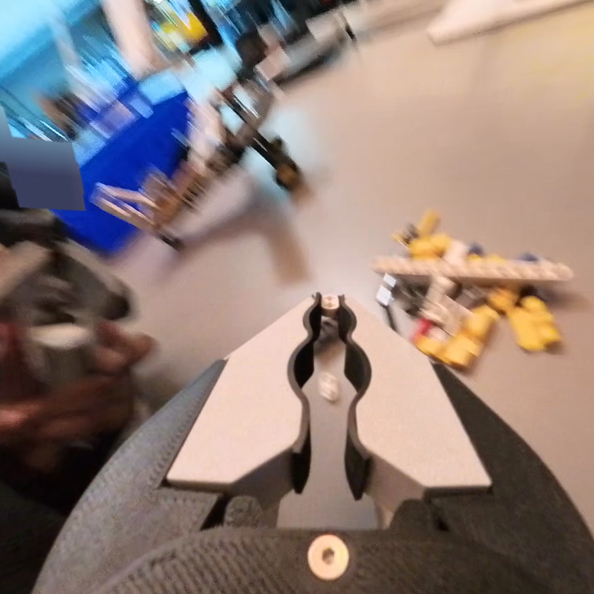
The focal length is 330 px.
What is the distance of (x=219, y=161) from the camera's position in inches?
11.25

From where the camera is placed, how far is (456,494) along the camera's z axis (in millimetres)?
56

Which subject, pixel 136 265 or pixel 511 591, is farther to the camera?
pixel 136 265

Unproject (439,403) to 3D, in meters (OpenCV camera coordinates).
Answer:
(0.035, 0.026, 0.075)

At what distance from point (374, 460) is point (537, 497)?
0.030 metres

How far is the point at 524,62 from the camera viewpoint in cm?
29.4

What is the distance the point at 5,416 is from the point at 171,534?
222 mm

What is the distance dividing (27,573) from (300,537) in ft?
0.887

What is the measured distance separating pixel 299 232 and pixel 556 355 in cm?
23.1

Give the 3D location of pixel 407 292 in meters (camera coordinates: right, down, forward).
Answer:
(0.069, -0.002, 0.197)

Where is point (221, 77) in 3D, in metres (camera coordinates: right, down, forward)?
(-0.179, -0.551, 0.936)

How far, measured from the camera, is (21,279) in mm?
169

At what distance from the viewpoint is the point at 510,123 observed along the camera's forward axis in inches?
9.96

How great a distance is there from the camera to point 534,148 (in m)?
0.223

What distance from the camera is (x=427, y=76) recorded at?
0.378 metres

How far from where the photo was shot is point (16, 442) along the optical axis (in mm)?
224

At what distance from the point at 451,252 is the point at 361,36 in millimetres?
585

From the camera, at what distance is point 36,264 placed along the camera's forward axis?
16.3 centimetres

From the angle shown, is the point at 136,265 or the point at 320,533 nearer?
the point at 320,533
